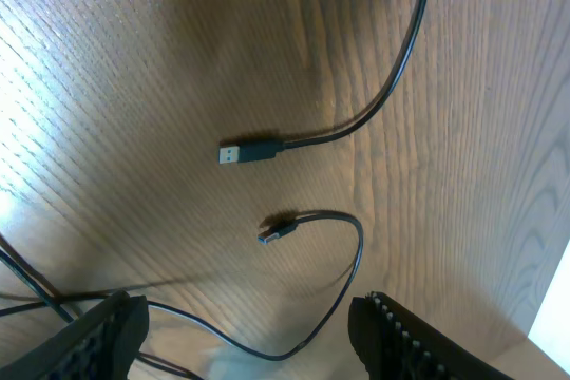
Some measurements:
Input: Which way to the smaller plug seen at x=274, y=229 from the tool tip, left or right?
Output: Right
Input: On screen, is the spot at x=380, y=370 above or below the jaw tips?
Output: Below
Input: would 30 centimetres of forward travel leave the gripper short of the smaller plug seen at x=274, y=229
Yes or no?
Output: No
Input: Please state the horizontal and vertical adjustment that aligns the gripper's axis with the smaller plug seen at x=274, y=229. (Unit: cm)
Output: Right by 2.1 centimetres, down by 8.3 centimetres
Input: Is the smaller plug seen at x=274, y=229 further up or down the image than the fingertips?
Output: Up
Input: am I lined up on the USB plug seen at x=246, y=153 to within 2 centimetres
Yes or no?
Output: Yes
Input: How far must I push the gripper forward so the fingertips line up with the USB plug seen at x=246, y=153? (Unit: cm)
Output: 14.5 centimetres
